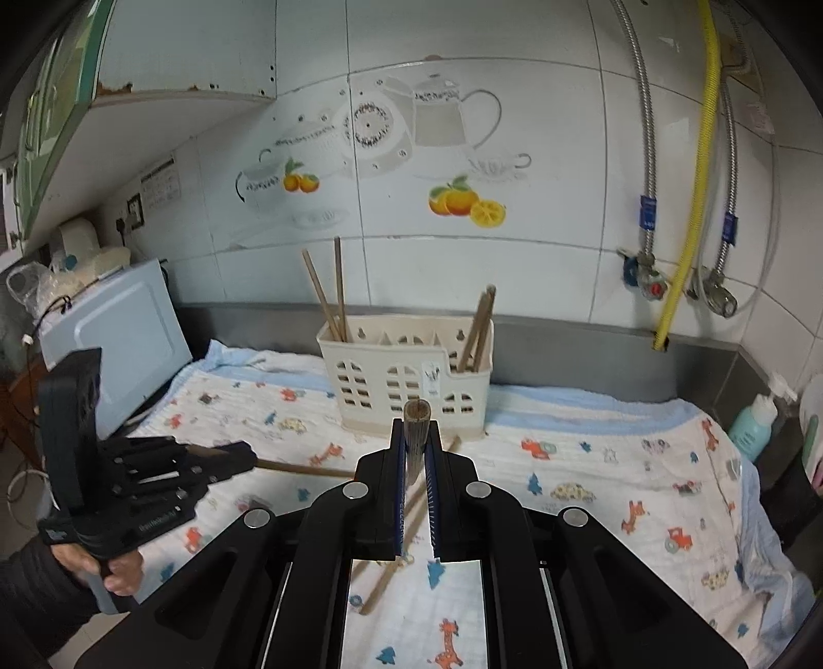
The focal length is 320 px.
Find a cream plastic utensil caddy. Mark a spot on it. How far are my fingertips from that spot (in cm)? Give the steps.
Where the fingertips would meet: at (413, 437), depth ~ 12.9 cm
Cream plastic utensil caddy: at (398, 358), depth ~ 33.0 cm
Ahead = object depth - fingertip depth = 33.0 - 12.9 = 20.1 cm
Right of the fingertips ~ -1.3 cm
Down from the fingertips ~ -2.7 cm
Total distance = sqrt(ahead**2 + right**2 + down**2) = sqrt(20.1**2 + (-1.3)**2 + (-2.7)**2) = 20.3 cm
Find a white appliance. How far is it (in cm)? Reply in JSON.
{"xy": [147, 356], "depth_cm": 47.0}
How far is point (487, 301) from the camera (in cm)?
22.7
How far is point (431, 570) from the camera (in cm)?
24.6
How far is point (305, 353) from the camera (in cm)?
54.2
